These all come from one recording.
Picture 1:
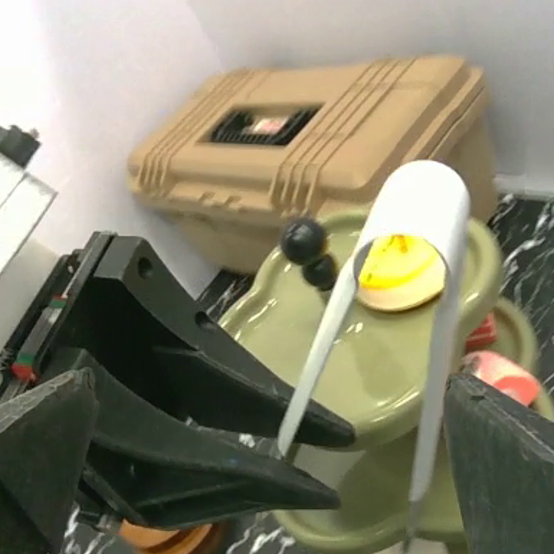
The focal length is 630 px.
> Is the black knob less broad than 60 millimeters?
Yes
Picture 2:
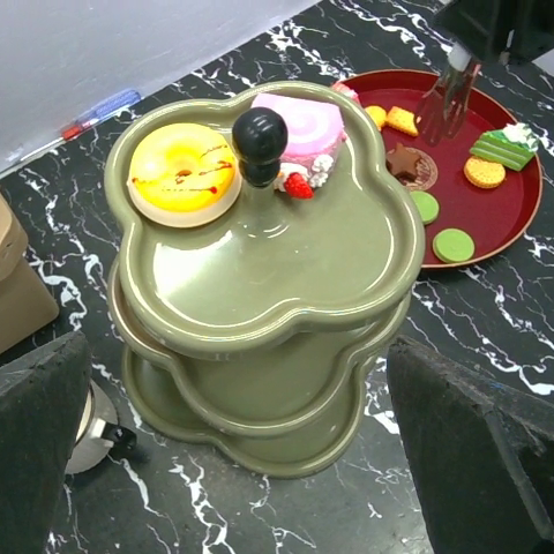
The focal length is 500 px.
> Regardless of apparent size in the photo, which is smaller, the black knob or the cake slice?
black knob
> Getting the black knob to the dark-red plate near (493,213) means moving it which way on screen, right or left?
right
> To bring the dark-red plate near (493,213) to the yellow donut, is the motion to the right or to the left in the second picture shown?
left
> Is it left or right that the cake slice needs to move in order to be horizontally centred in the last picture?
left
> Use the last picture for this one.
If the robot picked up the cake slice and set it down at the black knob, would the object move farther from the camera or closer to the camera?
closer
